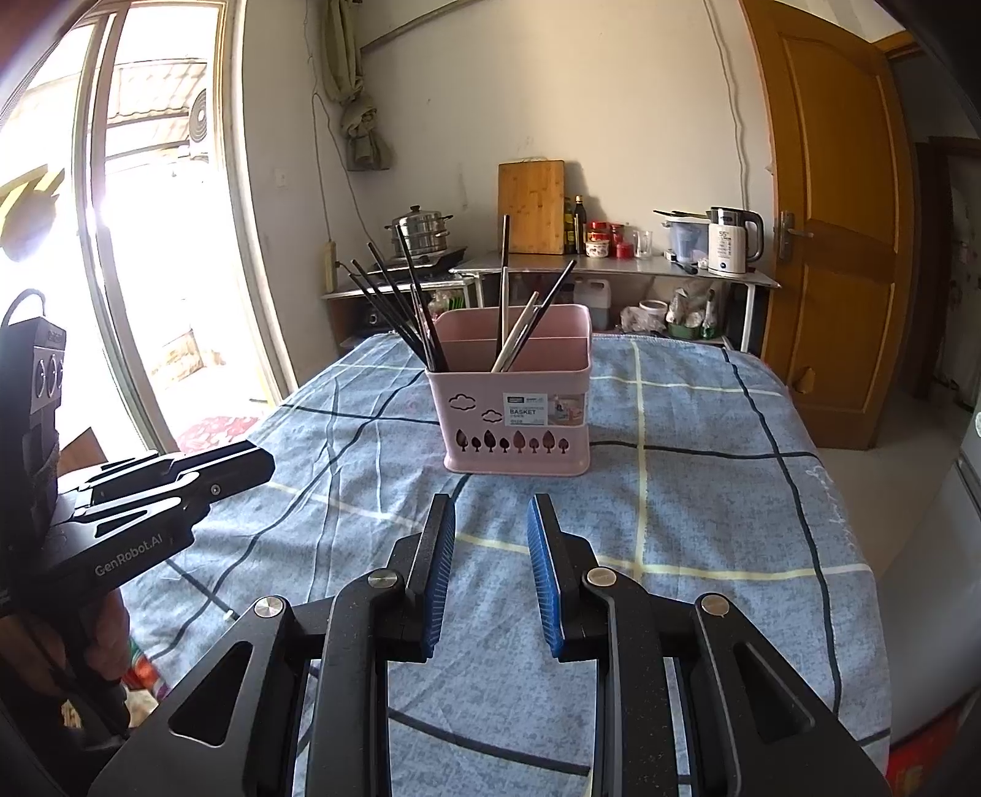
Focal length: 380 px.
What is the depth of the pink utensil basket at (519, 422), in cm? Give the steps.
Physical size ≈ 14.0 cm
Edge pixels: (431, 390), (588, 390)
Size in pixels = 588 − 431 = 157 px
Depth = focal length × physical size / size in pixels = 380 × 14.0 / 157 = 33.9 cm
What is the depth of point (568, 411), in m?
0.327
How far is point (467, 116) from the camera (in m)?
1.388
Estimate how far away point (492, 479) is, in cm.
36.2
